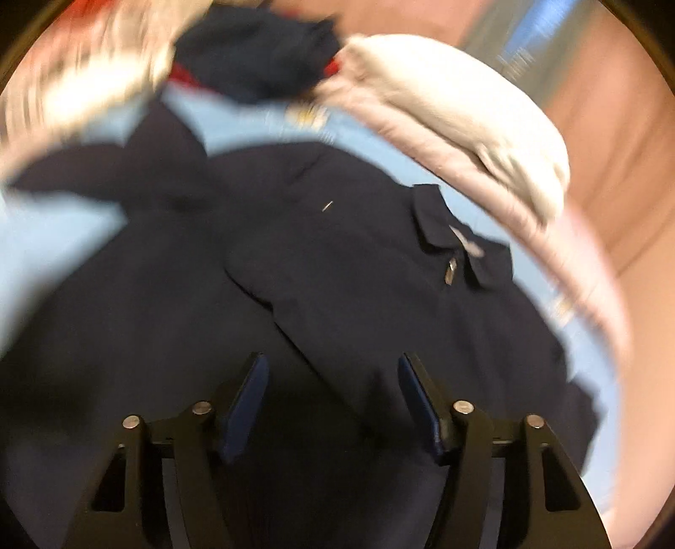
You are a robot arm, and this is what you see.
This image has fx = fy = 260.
Give me the direct distance from the point at column 557, row 246 to the point at column 411, row 480. I need it in centimeters. Format: JSON
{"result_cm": 54.0}
Measured from the camera, is the point at column 140, row 430 farther than the point at column 557, row 246? Format: JSON
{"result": false}
From the camera, how far is the point at column 269, row 295? I need it in centimeters. Format: JSON
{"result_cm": 18.2}
Tell me the distance from the viewpoint to the point at column 354, row 126. I need it in centimeters. Format: JSON
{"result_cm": 38.4}
how far is it the point at column 337, row 251 to the point at column 269, row 295
I need it in centimeters. Format: JSON
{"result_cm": 7.6}
How far off is the point at column 411, row 480 from whoever took this picture? I need it in centimeters. Format: JSON
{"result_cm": 14.5}
Need depth of the point at column 337, row 251 from the camera. I need it in centimeters. Format: JSON
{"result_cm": 22.7}
Quick check: how far is the point at column 354, row 126 from the point at column 367, row 102? I need it in centimeters. Format: JSON
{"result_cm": 5.8}
